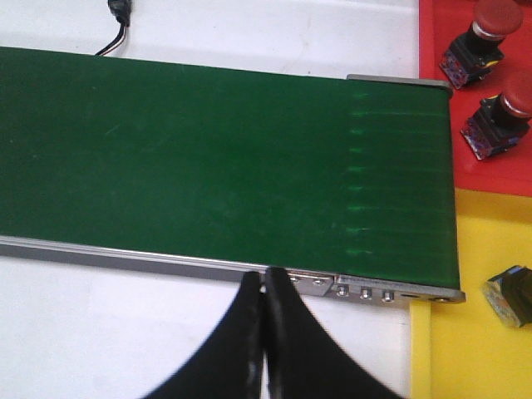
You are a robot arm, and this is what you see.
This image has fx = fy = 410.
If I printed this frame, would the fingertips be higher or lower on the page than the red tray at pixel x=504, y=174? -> lower
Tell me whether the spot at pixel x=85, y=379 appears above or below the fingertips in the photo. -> below
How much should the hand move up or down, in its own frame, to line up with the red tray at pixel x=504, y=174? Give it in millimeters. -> down 39
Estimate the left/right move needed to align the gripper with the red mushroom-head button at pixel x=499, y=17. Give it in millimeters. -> right 178
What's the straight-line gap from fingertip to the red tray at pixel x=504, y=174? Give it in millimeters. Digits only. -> 311
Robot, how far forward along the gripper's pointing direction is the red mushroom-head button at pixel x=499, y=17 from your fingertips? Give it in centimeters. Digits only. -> 24.9
